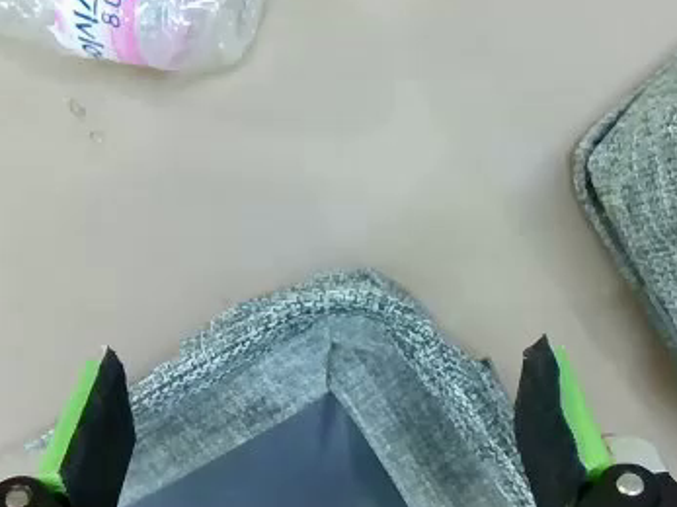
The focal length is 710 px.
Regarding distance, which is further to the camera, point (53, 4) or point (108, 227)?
point (108, 227)

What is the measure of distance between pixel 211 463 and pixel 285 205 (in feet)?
0.310

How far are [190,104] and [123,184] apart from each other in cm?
3.8

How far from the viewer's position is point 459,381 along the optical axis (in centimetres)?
16.2

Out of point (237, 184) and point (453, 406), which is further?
point (237, 184)

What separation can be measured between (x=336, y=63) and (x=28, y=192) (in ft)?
0.417

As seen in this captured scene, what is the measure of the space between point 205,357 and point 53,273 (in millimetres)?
113

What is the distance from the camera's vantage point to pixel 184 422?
0.236 m

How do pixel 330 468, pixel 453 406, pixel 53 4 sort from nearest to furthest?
pixel 453 406, pixel 53 4, pixel 330 468

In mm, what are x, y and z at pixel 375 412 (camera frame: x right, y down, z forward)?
(13, 53, 234)

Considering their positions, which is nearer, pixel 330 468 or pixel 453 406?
pixel 453 406

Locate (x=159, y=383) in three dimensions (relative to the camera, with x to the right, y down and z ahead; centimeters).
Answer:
(-4.4, 3.3, 16.9)

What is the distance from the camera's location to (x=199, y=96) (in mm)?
248

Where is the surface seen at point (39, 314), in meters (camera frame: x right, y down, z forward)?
(-0.112, 0.025, 0.252)

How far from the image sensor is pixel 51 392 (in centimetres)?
25.1

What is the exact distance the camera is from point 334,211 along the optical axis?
244 mm

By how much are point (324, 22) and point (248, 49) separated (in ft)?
0.096

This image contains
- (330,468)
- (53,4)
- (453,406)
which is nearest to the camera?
(453,406)

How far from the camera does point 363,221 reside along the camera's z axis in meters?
0.243

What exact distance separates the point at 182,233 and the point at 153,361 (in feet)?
0.158

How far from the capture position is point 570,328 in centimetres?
23.6

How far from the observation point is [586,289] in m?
0.236

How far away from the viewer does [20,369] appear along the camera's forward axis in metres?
0.252
